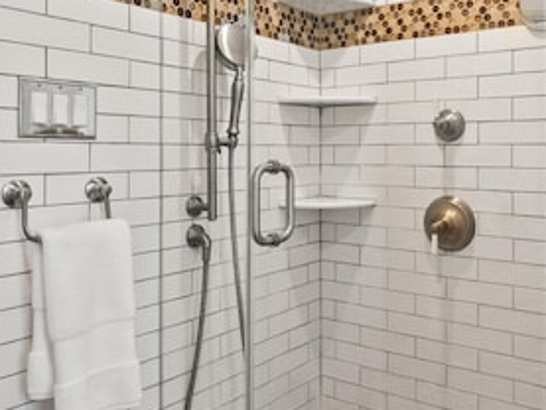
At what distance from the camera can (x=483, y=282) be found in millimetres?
1206

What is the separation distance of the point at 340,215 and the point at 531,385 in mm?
567

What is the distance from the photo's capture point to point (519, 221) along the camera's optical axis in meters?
1.14

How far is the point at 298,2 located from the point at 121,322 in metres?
0.95

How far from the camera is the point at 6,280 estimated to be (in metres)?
1.42

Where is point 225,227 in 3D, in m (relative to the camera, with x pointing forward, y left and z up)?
(1.65, 0.13, -0.06)

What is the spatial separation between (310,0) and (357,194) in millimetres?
513

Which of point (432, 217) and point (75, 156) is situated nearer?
point (432, 217)

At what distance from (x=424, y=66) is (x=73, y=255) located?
3.17 ft

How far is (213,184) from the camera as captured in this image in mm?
1666

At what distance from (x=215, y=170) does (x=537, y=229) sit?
35.8 inches

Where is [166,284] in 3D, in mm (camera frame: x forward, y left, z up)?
(1746, 307, -229)

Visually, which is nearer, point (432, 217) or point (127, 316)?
point (432, 217)

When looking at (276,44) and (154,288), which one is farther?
(154,288)

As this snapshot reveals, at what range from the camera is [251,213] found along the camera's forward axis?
1.57 meters

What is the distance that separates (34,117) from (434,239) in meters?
1.01

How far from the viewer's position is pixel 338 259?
4.64 ft

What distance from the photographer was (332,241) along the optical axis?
4.65 ft

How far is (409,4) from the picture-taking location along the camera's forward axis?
1239 millimetres

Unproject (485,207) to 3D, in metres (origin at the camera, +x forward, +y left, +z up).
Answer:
(1.18, -0.47, 0.00)

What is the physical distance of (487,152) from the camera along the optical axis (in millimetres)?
1157
